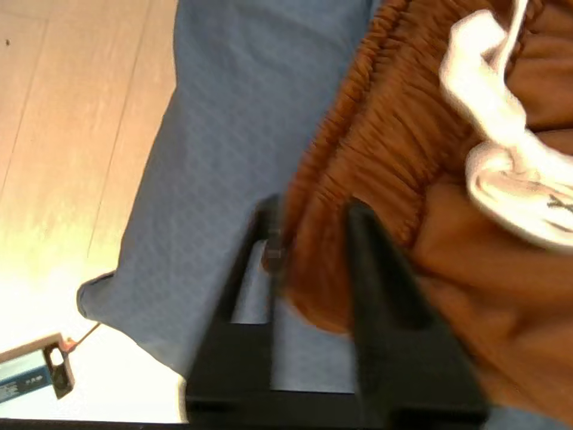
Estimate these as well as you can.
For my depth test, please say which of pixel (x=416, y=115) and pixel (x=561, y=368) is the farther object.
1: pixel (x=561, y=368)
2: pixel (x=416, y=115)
2
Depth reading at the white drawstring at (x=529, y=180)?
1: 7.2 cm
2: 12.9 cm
2
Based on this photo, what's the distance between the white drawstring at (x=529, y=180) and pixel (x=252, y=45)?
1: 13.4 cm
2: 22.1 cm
1
